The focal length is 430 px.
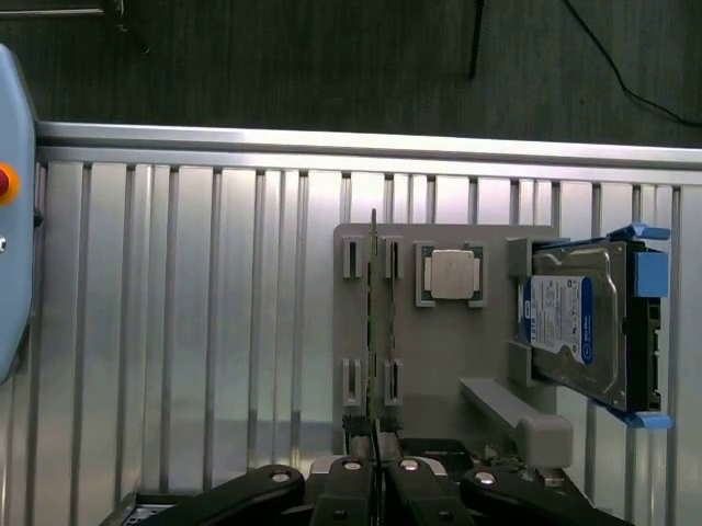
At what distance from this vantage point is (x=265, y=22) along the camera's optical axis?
125.0cm

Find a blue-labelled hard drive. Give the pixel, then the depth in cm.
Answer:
(570, 318), 30.6 cm

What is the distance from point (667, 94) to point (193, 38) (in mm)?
1439

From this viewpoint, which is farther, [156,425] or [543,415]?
[156,425]

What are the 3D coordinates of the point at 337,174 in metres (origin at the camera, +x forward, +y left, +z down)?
(0.403, 0.012, -0.087)

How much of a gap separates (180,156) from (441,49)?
111.9 centimetres

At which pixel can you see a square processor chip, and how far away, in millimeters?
(453,274), 382 millimeters

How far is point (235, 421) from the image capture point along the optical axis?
394 mm

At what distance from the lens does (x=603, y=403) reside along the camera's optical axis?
0.271 metres

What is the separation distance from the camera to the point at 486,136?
127.5cm

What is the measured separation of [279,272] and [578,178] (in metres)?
0.298

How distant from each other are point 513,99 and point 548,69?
0.482 feet

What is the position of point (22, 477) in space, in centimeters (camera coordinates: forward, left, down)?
(38.5, 29.5, 18.9)

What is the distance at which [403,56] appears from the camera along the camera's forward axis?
1266mm

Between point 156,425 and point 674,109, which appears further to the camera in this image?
point 674,109

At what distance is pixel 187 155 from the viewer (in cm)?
39.6

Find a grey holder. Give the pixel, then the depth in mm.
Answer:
(483, 362), 396 mm

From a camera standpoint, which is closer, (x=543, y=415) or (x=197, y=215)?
(x=543, y=415)

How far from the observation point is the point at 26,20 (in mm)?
1217

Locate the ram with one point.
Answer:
(372, 329)

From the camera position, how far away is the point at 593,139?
1.293 m
